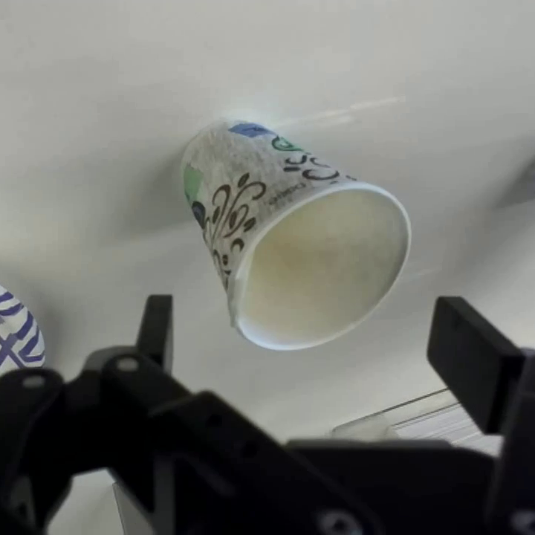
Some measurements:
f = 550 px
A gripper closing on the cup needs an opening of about 82 millimetres.
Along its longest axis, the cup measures 116 millimetres.
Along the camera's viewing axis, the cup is 227 millimetres out.
